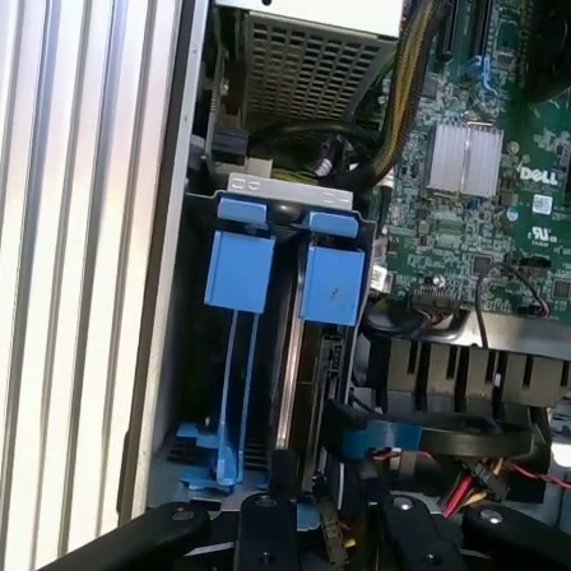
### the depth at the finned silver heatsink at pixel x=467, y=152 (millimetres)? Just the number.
314

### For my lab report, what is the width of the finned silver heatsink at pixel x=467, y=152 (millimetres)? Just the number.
44

